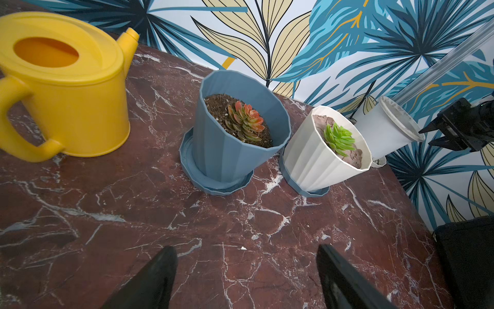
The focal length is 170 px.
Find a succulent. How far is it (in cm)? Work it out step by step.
Position in the image: (244, 122)
Endpoints: (228, 105), (255, 133)
Size in pixels = sqrt((255 - 228)**2 + (133 - 105)**2) = 39 px
True size ~ 5.7 cm
Depth = focal length * true size / size in pixels = 170 * 5.7 / 39 = 24.8 cm
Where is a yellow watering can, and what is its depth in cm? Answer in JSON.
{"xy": [62, 87], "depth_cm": 15.4}
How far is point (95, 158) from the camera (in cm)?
23.7
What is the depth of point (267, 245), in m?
0.279
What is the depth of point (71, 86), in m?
0.157
